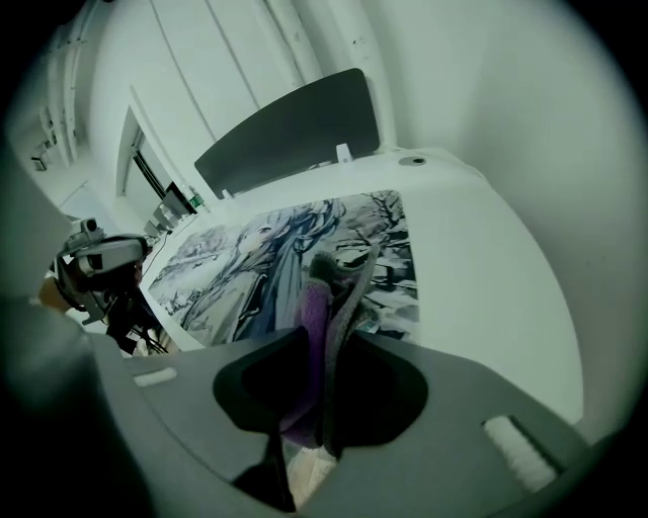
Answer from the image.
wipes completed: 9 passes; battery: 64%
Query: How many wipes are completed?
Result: 9 passes have been completed.
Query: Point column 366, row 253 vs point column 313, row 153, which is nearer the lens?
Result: Point column 366, row 253.
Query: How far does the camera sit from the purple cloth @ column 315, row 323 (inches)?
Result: 3.7in.
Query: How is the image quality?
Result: It is a slightly soft fisheye view with a greenish tint and dark corners.
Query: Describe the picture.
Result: A gripper holds soft fabric over a pale desk with a large illustrated mat on it and a dark panel along the back.
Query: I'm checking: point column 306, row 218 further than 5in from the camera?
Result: Yep.
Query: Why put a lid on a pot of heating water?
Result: A lid traps heat, so the water boils sooner.
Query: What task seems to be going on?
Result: Handling a cloth, perhaps wiping a desk
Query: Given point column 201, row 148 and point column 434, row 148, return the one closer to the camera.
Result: Point column 434, row 148.
